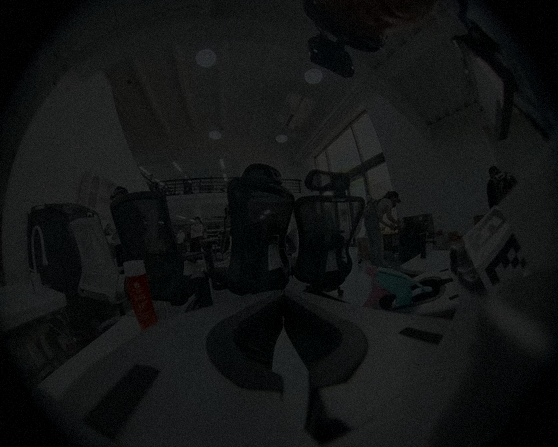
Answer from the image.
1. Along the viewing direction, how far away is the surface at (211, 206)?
Somewhere near 5.0 meters.
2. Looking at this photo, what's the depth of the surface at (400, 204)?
Close to 2.4 meters.
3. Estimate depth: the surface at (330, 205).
Its depth is about 0.8 meters.
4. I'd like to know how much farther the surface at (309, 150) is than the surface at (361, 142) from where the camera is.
About 1.7 meters further away.
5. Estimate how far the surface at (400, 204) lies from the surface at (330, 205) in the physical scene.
3.0 meters
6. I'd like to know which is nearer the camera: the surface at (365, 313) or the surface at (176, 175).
Looks like the surface at (365, 313).
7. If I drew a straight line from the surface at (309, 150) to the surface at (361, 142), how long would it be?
Best guess: 2.2 meters.
